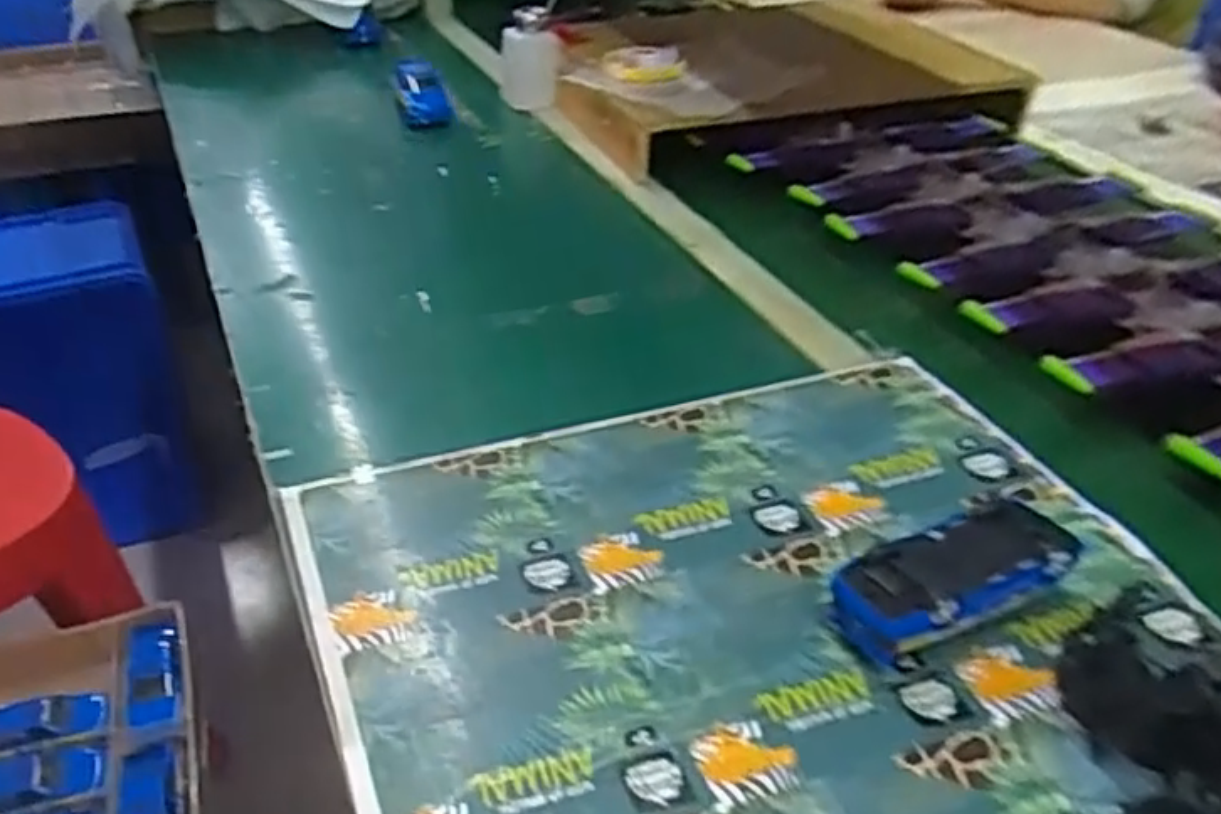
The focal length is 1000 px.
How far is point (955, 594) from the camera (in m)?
0.489
